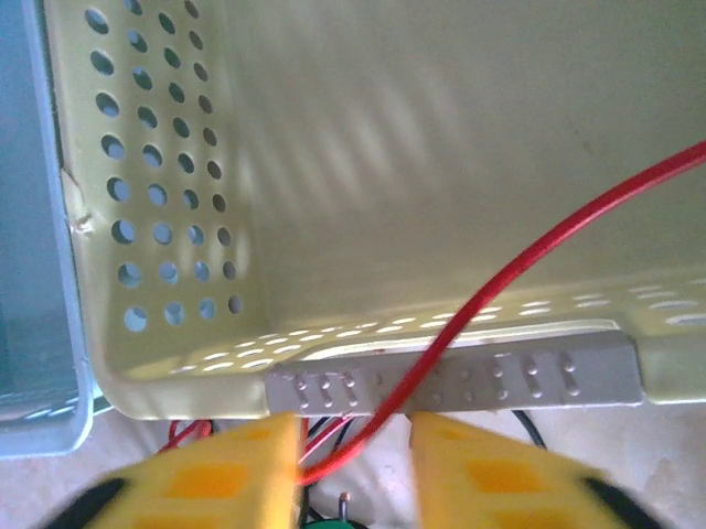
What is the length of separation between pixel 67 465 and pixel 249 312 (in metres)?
0.188

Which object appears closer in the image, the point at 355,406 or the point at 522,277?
the point at 355,406

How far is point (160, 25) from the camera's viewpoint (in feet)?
0.579

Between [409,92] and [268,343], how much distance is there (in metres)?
0.112

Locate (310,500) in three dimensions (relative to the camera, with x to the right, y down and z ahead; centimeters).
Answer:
(-2.0, 10.7, 19.8)

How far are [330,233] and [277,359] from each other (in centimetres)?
8.1

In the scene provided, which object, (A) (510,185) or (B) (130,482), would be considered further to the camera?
(A) (510,185)

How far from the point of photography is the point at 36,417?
15.7 cm

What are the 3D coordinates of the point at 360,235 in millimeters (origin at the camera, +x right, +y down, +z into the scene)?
(3, -14, 182)

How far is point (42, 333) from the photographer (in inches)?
10.74

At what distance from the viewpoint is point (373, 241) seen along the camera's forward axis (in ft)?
0.591

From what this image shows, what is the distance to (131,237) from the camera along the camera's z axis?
14.9 centimetres

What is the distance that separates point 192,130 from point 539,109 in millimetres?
137

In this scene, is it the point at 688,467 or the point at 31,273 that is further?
the point at 31,273

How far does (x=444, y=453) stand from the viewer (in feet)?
0.235

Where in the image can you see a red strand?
(519, 268)

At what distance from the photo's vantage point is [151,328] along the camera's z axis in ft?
0.487

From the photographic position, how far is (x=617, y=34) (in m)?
0.142
